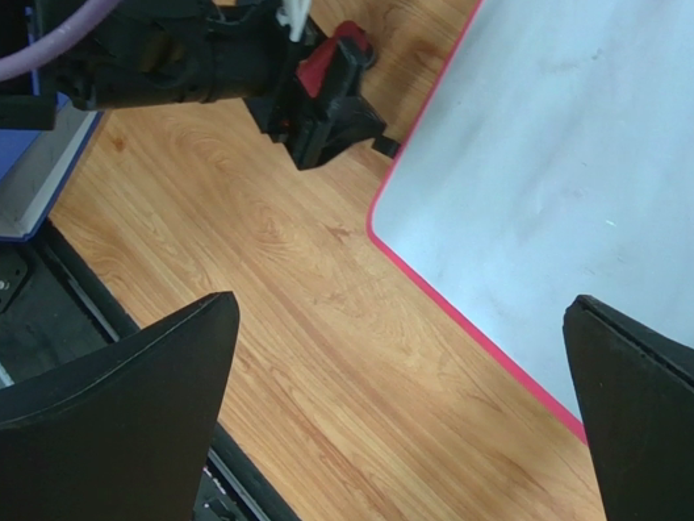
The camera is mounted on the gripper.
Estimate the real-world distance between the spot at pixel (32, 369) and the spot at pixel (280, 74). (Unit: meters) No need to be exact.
about 0.45 meters
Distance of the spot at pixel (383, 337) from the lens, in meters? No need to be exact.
about 0.45 meters
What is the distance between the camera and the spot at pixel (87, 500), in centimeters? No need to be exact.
about 9 centimeters
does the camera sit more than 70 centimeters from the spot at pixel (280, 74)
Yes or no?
no
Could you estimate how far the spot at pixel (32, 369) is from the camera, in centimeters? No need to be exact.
about 62 centimeters
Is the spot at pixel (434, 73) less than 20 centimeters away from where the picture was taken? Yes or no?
no
